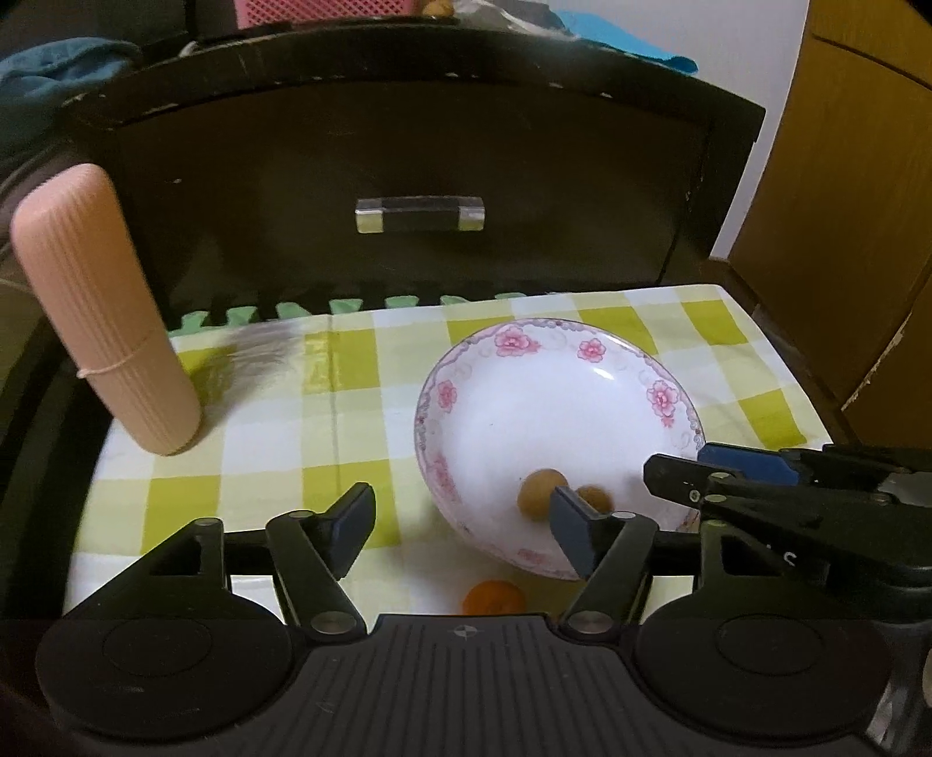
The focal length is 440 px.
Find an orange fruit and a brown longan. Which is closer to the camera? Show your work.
Orange fruit: pixel (490, 597), depth ≈ 19.5 cm
Brown longan: pixel (535, 492), depth ≈ 22.9 cm
Comparison: 19.5 < 22.9
Answer: orange fruit
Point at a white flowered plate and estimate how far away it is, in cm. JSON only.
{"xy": [529, 395], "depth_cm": 29.3}
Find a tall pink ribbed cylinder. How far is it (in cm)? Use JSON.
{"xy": [156, 411], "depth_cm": 21.1}
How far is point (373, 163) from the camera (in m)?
0.263
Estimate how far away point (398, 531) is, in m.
0.236
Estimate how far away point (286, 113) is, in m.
0.222
